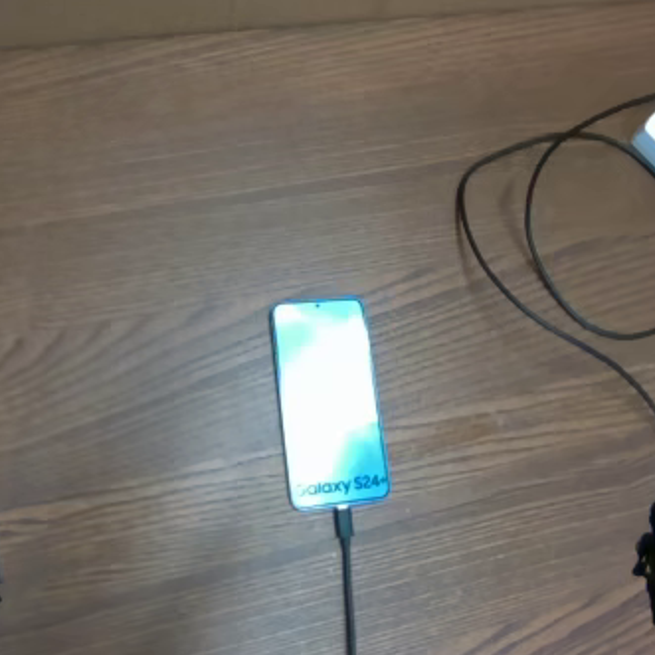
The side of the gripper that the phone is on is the right.
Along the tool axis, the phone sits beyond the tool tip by 356 mm.
